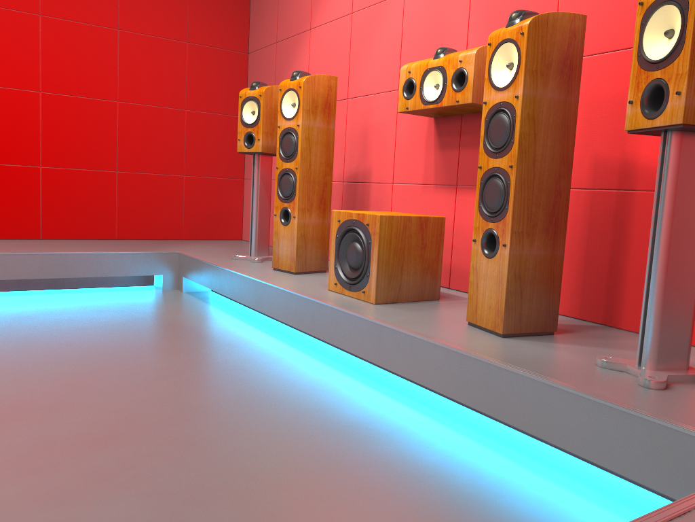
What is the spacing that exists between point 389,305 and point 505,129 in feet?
2.76

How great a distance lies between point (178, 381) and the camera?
83.1 inches

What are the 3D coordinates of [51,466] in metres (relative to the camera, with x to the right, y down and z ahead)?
(-0.71, 0.49, 1.44)

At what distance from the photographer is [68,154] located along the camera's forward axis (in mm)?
4203

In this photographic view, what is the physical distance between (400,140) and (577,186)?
3.77 ft

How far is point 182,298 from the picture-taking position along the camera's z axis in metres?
3.66

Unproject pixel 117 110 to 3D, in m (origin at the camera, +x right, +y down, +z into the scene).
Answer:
(-1.66, -1.09, 4.35)

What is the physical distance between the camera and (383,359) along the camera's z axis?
2073 mm

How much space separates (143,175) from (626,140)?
11.3 ft

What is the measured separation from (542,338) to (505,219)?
409mm

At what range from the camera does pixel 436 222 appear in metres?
2.54

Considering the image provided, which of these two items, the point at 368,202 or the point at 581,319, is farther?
the point at 368,202

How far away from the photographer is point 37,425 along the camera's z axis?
167 centimetres

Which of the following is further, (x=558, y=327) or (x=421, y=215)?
(x=421, y=215)

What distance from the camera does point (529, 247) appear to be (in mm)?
1943

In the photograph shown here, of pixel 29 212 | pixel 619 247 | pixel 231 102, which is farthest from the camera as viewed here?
pixel 231 102

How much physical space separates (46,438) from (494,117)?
64.5 inches

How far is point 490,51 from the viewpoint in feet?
6.58

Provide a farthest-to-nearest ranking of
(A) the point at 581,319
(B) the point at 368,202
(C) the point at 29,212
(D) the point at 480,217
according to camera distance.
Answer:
(C) the point at 29,212 > (B) the point at 368,202 > (A) the point at 581,319 > (D) the point at 480,217

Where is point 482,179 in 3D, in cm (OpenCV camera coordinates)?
(46, -28, 204)

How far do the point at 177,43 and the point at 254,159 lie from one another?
1570 millimetres

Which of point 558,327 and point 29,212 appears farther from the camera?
point 29,212

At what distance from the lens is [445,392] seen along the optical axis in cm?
181
